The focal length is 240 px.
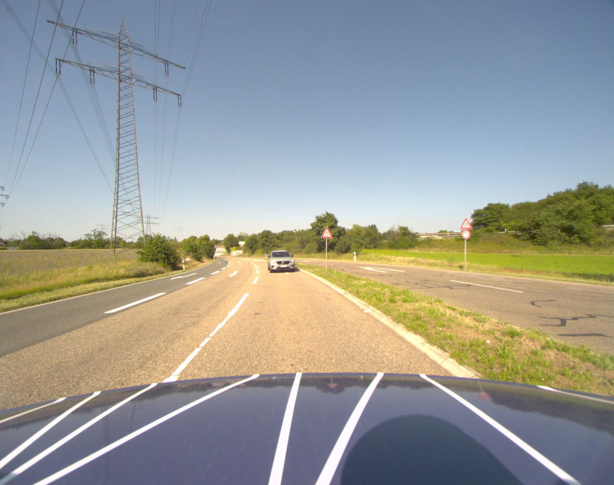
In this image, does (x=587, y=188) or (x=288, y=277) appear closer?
(x=288, y=277)

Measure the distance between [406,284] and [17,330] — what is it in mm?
12434

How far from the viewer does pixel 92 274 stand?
1589 cm

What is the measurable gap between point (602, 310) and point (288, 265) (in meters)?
13.8

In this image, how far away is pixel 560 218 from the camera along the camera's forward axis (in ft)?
139

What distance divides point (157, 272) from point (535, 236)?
63.3m

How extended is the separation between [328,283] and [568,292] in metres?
8.13

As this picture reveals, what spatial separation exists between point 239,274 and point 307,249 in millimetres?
38064

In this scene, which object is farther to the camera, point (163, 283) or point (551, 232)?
point (551, 232)

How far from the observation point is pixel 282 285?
11.5 metres

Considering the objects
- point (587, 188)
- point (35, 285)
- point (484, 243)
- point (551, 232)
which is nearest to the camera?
point (35, 285)

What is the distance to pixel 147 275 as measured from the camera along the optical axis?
19.6 meters

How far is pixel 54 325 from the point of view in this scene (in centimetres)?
579

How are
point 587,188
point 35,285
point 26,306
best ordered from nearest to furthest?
point 26,306, point 35,285, point 587,188

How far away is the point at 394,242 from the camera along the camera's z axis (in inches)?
2611

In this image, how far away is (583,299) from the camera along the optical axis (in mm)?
7108

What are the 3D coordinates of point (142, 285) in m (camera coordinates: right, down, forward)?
(-9.17, 2.42, 13.00)

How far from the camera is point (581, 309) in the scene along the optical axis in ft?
19.8

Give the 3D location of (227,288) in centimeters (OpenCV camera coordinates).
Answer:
(-377, 214, 1114)

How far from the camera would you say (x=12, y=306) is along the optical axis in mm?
8188

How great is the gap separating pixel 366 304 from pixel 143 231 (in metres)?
60.5

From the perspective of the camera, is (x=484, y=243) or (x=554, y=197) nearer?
(x=484, y=243)

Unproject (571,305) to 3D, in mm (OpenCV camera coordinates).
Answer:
(6916, 1647, 6498)
